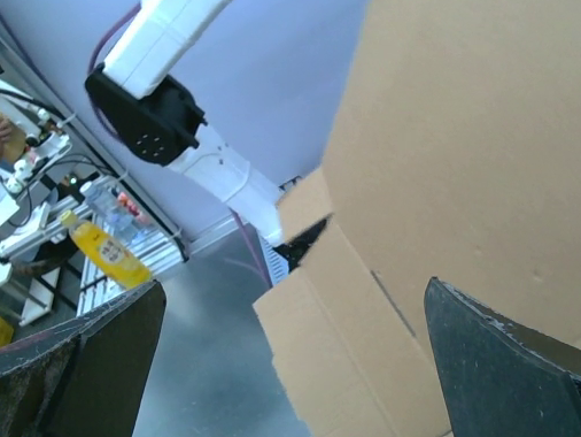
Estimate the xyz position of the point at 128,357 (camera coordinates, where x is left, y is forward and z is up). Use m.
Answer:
(0.043, 0.119, -0.037)

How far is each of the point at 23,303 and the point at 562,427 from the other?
2.981 meters

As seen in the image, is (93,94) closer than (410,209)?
No

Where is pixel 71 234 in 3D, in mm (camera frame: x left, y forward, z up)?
(422, 879, -30)

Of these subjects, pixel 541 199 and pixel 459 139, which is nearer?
pixel 541 199

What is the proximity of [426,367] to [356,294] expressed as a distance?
0.255 feet

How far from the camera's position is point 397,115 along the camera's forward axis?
0.936 ft

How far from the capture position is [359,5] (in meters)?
0.814

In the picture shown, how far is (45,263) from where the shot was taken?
1.488 meters

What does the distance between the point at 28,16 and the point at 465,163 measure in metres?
0.736

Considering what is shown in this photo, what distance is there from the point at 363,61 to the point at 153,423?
65.6 centimetres

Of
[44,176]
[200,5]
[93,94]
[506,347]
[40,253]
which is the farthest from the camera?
[40,253]

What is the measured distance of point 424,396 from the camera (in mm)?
304

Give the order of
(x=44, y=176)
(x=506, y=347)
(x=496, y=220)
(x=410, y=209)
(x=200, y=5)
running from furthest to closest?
(x=44, y=176), (x=200, y=5), (x=410, y=209), (x=496, y=220), (x=506, y=347)

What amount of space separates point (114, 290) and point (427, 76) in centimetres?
93.1

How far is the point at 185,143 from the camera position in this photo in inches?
21.02

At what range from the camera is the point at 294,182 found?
994mm

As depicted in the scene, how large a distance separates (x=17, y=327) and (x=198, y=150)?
2529 millimetres

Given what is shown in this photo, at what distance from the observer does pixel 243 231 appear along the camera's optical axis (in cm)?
94.5

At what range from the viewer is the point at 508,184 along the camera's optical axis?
8.69 inches

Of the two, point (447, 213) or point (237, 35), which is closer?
point (447, 213)

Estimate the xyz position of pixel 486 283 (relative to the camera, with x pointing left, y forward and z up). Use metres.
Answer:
(-0.110, 0.248, -0.037)

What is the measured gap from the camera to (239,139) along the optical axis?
3.006 ft
